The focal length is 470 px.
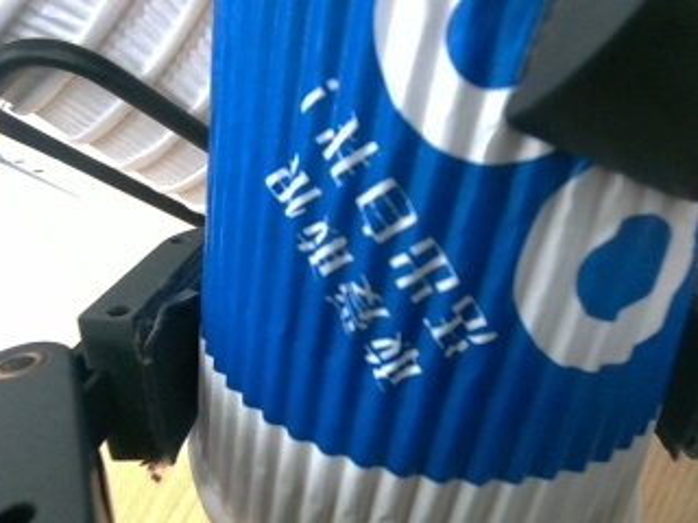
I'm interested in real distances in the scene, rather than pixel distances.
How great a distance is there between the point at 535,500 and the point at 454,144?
46 millimetres

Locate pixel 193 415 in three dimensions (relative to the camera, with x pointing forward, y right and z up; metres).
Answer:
(0.083, -0.027, -0.027)

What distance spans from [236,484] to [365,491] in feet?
0.070

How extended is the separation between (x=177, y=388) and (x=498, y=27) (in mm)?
70

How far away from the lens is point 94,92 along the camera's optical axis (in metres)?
0.125

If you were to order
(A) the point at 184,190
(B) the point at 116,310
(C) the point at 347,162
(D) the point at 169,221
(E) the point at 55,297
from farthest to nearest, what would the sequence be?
1. (E) the point at 55,297
2. (D) the point at 169,221
3. (A) the point at 184,190
4. (B) the point at 116,310
5. (C) the point at 347,162

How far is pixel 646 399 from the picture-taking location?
59mm

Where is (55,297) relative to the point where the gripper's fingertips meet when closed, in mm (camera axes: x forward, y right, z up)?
(308, -270, -25)

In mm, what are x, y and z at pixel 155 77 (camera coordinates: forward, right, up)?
(126, -50, 48)

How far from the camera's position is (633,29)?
3.3 cm

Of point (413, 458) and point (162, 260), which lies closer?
point (413, 458)

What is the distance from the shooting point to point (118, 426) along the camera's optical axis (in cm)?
7.5

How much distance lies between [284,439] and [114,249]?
1.176 feet

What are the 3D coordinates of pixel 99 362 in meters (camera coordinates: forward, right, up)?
(0.071, -0.037, -0.015)

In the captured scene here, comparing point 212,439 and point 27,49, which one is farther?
point 27,49

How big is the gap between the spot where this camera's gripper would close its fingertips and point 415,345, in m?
0.058

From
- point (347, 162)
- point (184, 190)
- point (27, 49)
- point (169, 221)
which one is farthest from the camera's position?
point (169, 221)

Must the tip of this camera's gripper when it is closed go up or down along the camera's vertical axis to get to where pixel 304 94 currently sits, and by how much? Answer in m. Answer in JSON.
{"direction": "up", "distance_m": 0.024}

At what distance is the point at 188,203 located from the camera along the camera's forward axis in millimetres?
174

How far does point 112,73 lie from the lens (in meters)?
0.115

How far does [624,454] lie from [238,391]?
53mm

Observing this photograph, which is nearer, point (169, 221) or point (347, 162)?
point (347, 162)

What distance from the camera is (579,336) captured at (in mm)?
52

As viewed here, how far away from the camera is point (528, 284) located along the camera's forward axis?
50mm

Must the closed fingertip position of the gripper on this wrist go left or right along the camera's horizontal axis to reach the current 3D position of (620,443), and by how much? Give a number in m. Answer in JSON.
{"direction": "right", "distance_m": 0.019}

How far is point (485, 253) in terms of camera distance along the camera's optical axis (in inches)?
1.96
